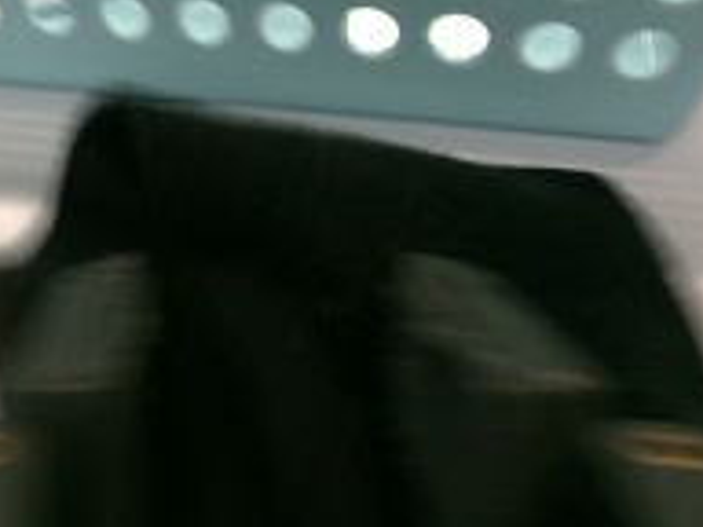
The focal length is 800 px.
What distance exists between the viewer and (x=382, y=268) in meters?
0.11

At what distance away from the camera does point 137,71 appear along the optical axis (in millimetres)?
153

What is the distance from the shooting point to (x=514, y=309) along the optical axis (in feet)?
0.30

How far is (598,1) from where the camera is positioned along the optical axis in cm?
13.4

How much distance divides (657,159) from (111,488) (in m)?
0.12

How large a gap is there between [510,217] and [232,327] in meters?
0.04

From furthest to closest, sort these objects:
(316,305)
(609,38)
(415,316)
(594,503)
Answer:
(609,38) > (316,305) > (415,316) > (594,503)

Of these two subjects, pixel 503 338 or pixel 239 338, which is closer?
pixel 503 338

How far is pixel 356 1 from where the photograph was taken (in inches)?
5.37

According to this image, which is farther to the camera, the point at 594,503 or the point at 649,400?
the point at 649,400

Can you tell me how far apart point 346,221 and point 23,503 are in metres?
0.07

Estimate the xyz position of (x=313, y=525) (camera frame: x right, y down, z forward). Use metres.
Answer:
(-0.005, 0.030, 0.090)

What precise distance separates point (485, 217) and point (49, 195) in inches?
3.15

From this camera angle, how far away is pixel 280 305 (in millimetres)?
114

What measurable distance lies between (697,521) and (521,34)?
9.6cm

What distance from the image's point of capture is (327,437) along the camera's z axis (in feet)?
0.32

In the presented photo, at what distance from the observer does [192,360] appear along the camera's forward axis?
105 mm

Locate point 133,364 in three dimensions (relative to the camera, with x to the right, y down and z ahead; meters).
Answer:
(-0.021, 0.010, 0.075)

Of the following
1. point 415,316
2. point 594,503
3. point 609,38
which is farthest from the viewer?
point 609,38

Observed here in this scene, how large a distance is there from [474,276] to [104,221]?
0.191 feet

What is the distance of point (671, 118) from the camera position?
6.06 inches

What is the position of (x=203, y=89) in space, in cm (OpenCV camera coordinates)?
(-3.0, -3.4, 15.6)

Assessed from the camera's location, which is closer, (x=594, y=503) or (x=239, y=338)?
(x=594, y=503)
